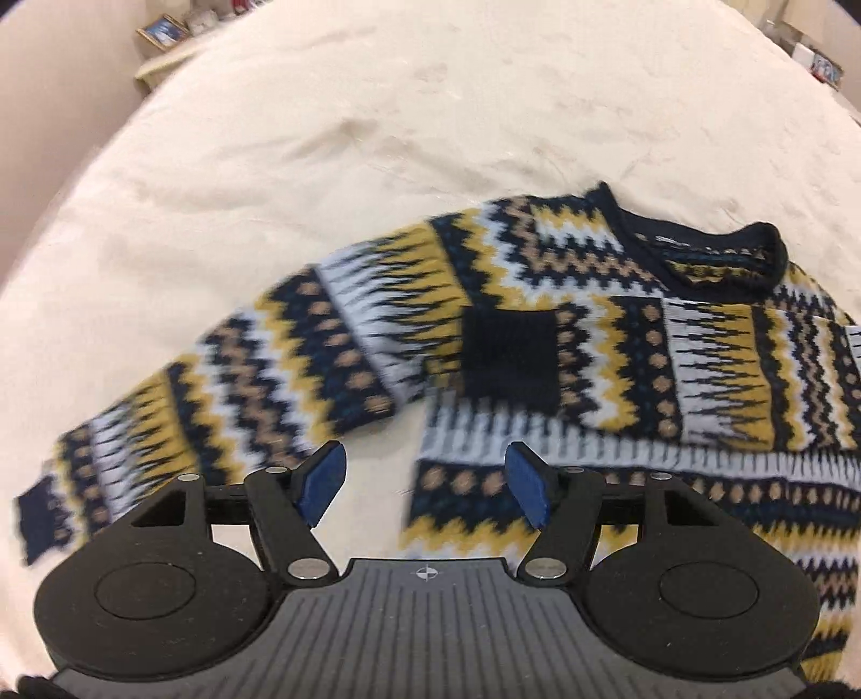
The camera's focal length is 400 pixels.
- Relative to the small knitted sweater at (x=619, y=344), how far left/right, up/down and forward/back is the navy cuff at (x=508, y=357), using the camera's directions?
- left by 0.076 meters, down by 0.009 meters, forward by 0.001 meters
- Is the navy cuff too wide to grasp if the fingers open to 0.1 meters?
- no
